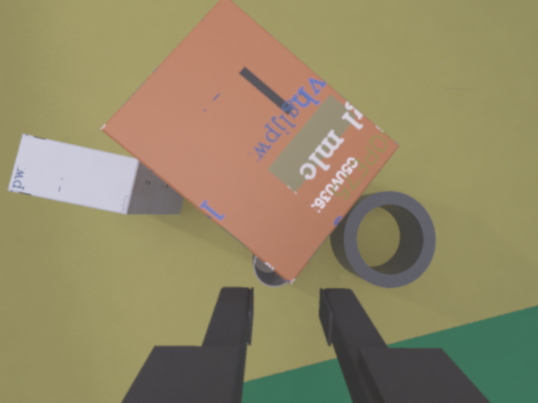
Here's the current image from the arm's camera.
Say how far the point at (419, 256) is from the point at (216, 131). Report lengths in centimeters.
29.3 centimetres

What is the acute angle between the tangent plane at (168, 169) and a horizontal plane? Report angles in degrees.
0 degrees

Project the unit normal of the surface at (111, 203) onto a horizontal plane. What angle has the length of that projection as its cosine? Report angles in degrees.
90 degrees

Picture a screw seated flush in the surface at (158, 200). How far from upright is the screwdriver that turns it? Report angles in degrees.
90 degrees

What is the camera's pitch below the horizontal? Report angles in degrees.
84 degrees

